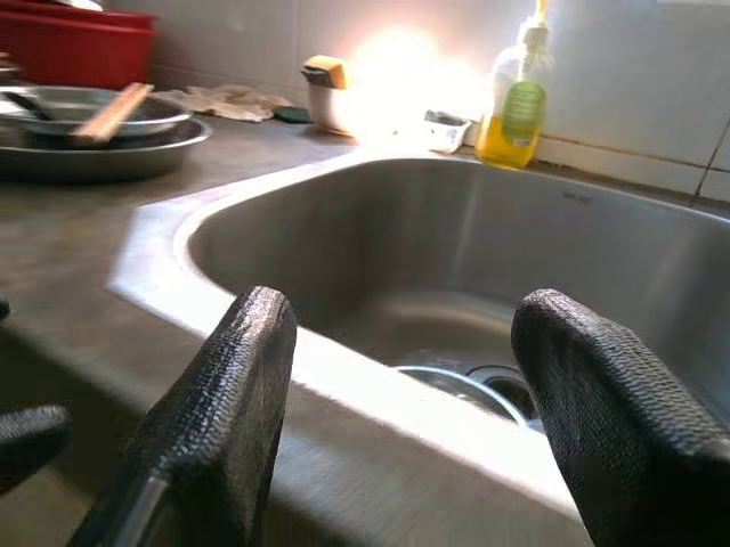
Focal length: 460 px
> Which would the camera see as farther away: the spot at pixel <408, 431> or the spot at pixel <244, 236>? Use a full sentence.
Between the spot at pixel <408, 431> and the spot at pixel <244, 236>, the more distant from the lens is the spot at pixel <244, 236>.
> Need the farther of the spot at pixel <414, 462> and the spot at pixel <591, 120> from the camera. Use a full sentence.
Of the spot at pixel <414, 462> and the spot at pixel <591, 120>, the one with the larger depth is the spot at pixel <591, 120>.
> What's the length of the vector from the spot at pixel <562, 81> to the spot at pixel <414, 462> (centimeters)? Round it. Use a full sentence.
A string stretched from the spot at pixel <562, 81> to the spot at pixel <414, 462> would measure 54cm.
> Estimate depth: the spot at pixel <447, 413>. (Unit: centimeters) Round it. Use a full sentence.
The distance from the camera to the spot at pixel <447, 413> comes out to 15cm.
